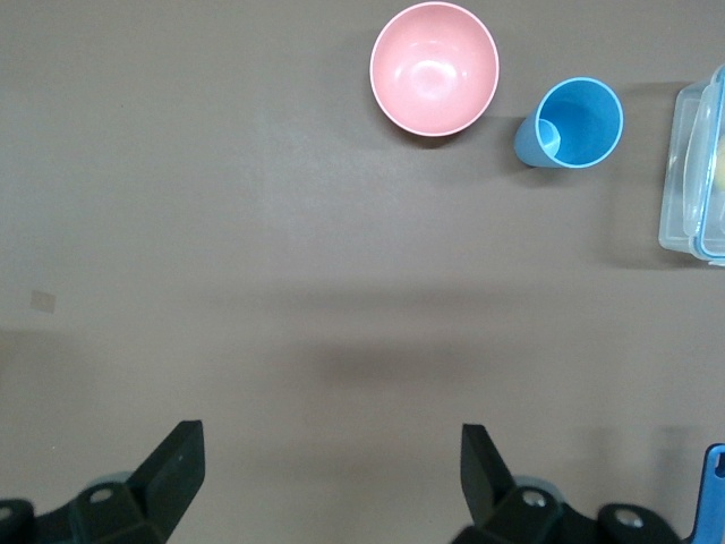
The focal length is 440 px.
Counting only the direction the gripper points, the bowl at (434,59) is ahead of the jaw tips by 35.5 centimetres.
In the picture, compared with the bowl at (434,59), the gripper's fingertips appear lower.
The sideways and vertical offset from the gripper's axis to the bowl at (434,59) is 9.1 centimetres right and 26.0 centimetres up.
